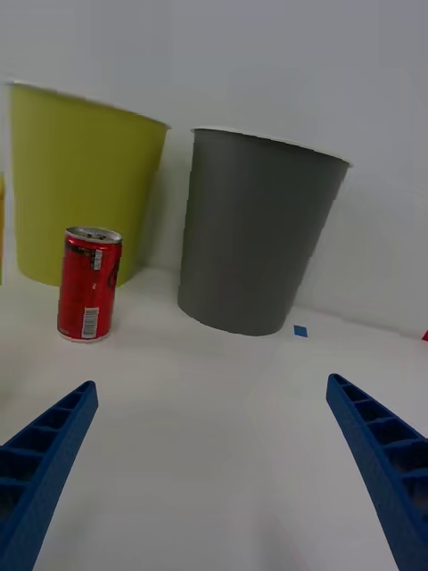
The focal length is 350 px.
Query: Would the small red can make it through a 3 centimeters-wide passage? Answer in JSON.
Result: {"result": false}
Query: Can u tell how long the small red can is
[cm] Answer in JSON.
Result: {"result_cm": 11.1}
Query: Along the viewing direction, how far away is the light green bin @ x=75, y=197? [cm] Answer in JSON.
Result: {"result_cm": 41.5}
Query: What's nearer the camera in this picture, the small red can or the gray bin @ x=254, y=236? Answer in JSON.
Result: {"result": "small red can"}
